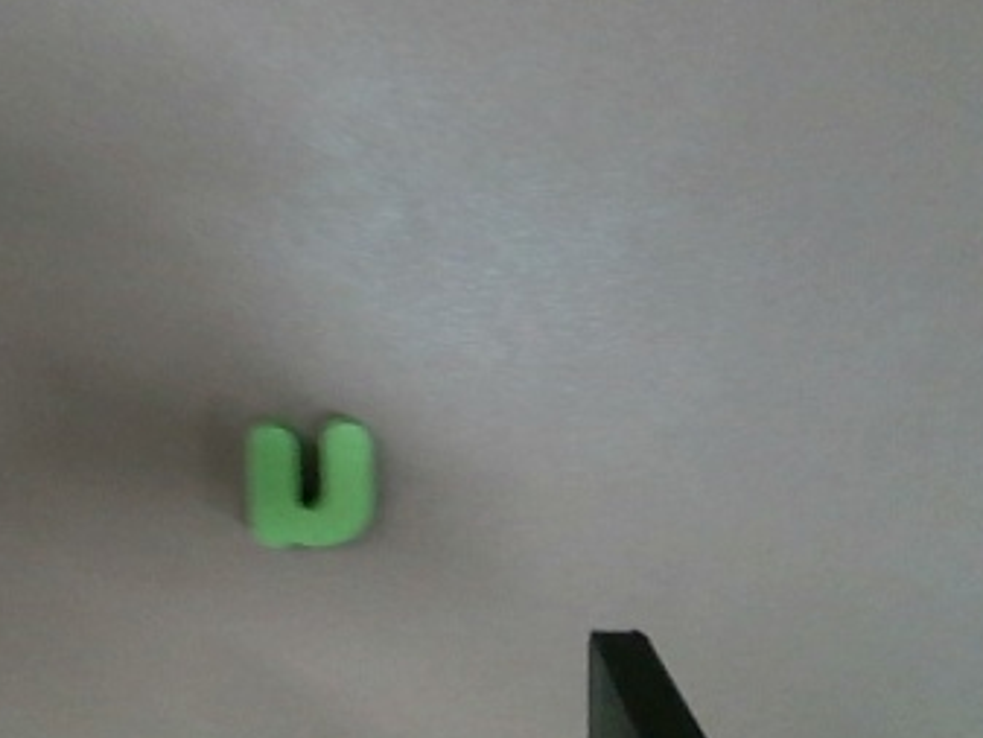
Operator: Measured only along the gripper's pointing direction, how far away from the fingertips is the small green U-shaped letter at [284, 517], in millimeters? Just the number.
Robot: 59
